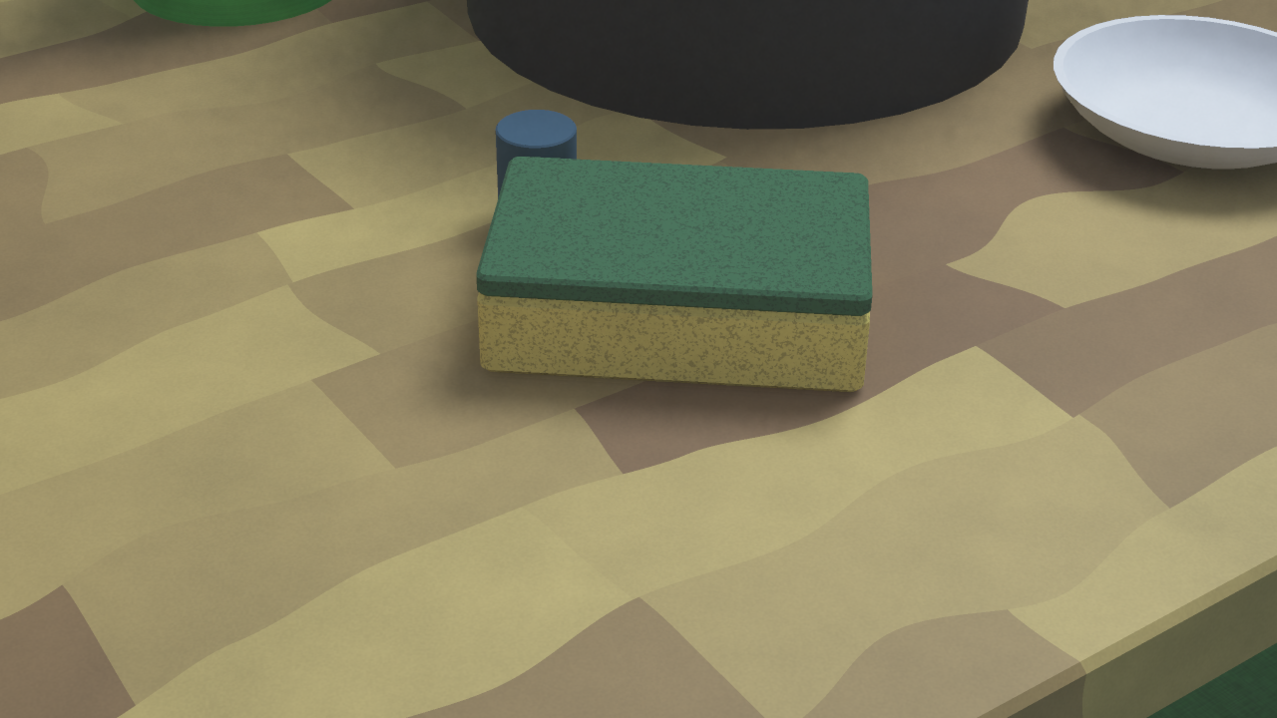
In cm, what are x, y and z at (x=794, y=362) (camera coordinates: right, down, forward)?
(3.8, 0.1, 45.2)

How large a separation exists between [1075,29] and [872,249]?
169 mm

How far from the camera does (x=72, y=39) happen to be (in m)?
0.620

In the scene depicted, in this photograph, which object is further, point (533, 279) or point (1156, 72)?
point (1156, 72)

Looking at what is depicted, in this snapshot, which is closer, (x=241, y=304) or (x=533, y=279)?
(x=533, y=279)

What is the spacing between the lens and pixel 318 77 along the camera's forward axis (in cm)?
59.9

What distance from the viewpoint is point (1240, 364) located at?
0.470 metres

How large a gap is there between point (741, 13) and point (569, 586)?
0.219 meters

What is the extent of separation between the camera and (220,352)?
470 mm

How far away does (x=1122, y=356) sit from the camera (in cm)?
47.2

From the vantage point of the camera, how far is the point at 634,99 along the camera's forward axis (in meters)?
0.575

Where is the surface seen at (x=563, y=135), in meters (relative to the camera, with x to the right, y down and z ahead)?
(-0.020, -0.061, 0.504)

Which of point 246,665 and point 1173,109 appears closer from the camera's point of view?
point 246,665

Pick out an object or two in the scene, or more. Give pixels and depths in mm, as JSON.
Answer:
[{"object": "bowl", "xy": [1177, 88], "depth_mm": 590}]

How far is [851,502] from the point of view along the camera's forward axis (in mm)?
423

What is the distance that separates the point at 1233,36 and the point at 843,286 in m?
0.223

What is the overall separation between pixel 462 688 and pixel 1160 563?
155 millimetres

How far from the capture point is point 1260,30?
1.936ft
